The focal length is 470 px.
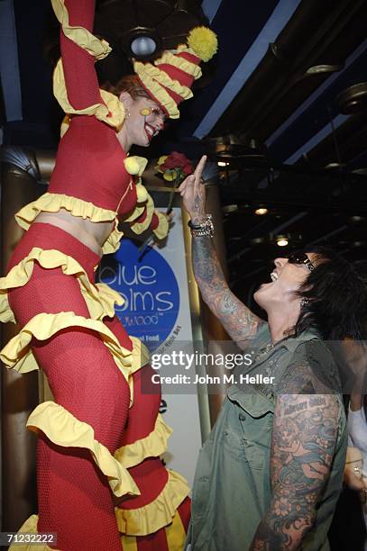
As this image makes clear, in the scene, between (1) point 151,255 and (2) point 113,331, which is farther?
(1) point 151,255

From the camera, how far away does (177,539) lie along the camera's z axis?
124 centimetres

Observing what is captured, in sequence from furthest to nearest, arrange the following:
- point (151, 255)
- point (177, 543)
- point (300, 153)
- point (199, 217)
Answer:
point (300, 153) > point (151, 255) > point (199, 217) > point (177, 543)

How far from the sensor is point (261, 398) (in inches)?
41.3

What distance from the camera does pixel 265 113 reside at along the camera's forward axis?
2389 mm

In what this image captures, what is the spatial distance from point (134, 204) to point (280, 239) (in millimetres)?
2269

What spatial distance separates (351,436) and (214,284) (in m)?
0.58

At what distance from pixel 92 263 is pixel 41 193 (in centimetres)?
120

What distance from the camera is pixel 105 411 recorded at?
0.89 metres

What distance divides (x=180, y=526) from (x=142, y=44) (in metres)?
1.47

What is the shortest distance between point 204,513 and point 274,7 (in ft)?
6.29

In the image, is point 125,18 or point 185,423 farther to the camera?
point 185,423

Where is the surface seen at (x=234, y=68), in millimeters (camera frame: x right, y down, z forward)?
(252, -1016, 2322)

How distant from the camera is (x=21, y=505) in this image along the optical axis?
1.75m

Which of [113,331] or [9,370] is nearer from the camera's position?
[113,331]

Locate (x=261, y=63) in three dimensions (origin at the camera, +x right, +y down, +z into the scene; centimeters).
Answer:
(36, -98, 217)

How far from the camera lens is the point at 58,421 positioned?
848 millimetres

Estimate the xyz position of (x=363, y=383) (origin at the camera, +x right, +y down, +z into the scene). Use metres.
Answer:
(0.43, 0.26, 1.14)

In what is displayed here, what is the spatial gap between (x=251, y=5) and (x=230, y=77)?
1.44 feet

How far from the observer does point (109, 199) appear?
1.17m

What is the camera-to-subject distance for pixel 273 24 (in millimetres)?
2064

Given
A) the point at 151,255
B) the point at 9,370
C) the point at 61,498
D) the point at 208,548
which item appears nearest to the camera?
the point at 61,498

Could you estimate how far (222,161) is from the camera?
2619mm
